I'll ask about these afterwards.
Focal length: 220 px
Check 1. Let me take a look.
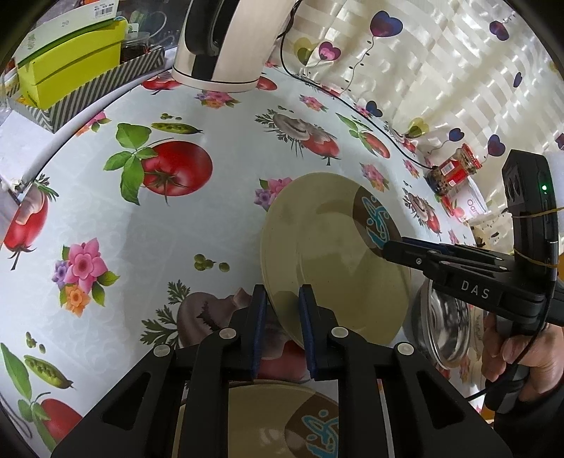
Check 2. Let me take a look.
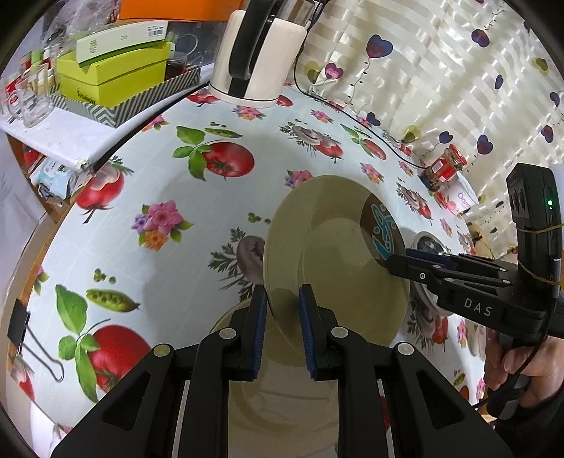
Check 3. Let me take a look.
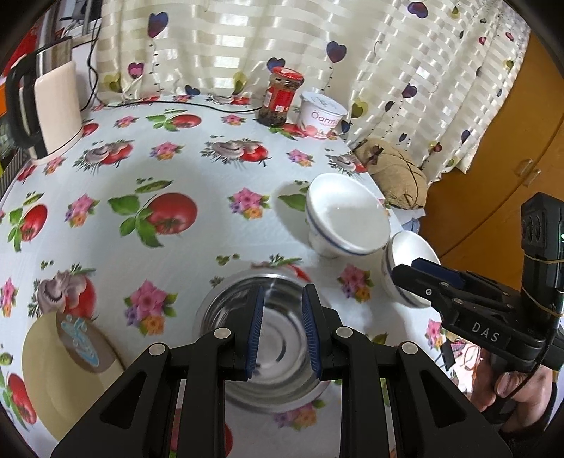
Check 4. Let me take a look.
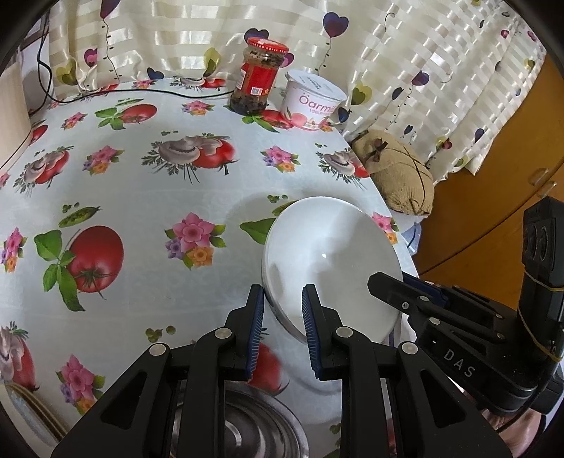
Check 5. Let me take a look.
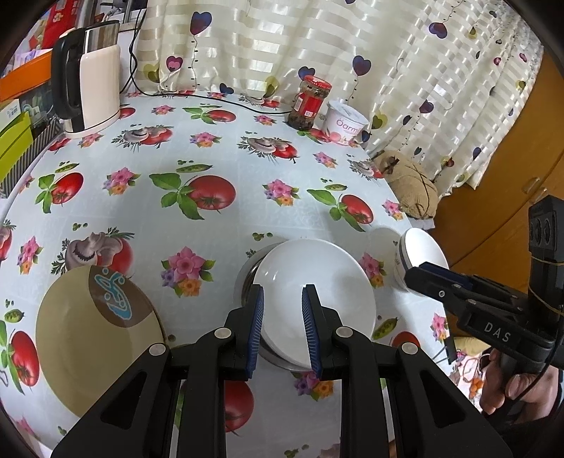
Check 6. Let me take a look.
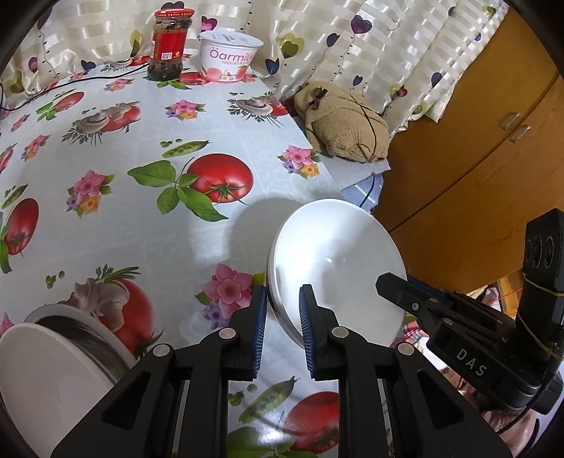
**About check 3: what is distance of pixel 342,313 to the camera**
Around 235 millimeters.

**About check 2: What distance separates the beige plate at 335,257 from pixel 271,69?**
Around 327 millimeters.

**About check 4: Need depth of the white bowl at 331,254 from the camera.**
Around 179 millimeters.

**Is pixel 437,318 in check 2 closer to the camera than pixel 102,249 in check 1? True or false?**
False.

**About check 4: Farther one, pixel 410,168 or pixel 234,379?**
Pixel 410,168.

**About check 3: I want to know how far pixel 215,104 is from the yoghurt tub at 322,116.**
Around 259 millimeters.

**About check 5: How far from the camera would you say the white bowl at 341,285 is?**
Around 176 millimeters.

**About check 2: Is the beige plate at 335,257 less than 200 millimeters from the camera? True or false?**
True.

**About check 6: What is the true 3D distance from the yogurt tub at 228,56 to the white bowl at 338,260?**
Around 343 millimeters.

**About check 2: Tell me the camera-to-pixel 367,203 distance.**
Around 175 millimeters.

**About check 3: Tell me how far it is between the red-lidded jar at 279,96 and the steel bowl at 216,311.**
Around 405 millimeters.

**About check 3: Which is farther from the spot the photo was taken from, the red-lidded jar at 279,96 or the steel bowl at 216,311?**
The red-lidded jar.

